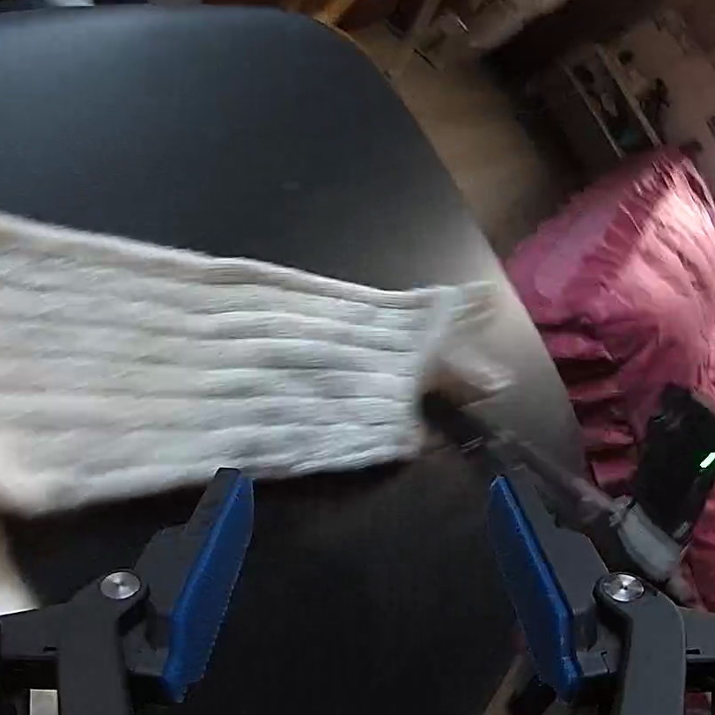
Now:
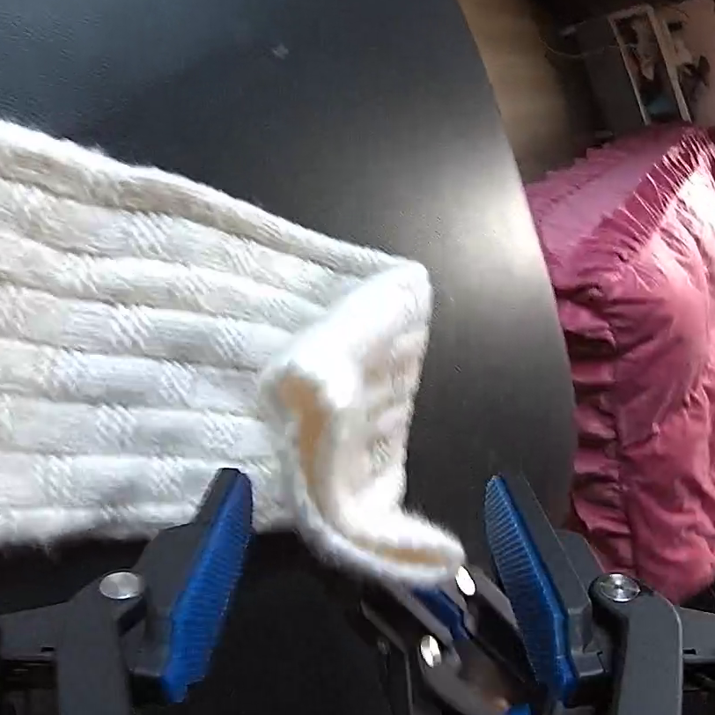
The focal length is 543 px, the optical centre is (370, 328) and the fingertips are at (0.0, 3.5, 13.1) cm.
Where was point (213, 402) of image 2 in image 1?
[299, 390]
